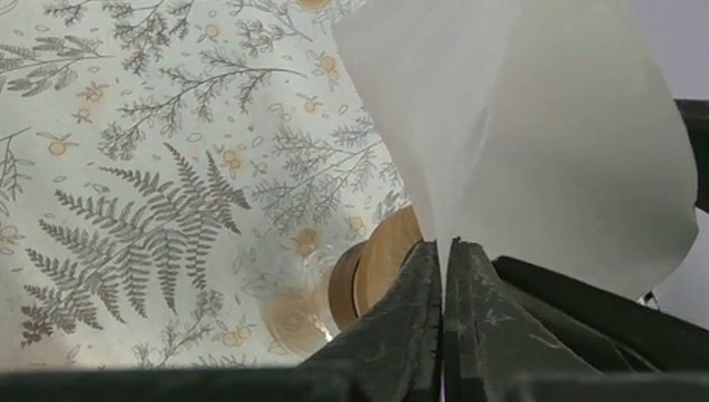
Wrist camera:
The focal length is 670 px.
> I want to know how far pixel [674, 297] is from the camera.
I'd estimate 28.6in.
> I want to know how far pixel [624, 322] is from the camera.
I'd estimate 4.8in.
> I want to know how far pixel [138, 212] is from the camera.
I'd estimate 17.9in.
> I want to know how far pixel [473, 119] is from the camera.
I'd estimate 5.5in.
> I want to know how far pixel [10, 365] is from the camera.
I'd estimate 15.9in.
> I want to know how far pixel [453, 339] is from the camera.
I'd estimate 3.4in.
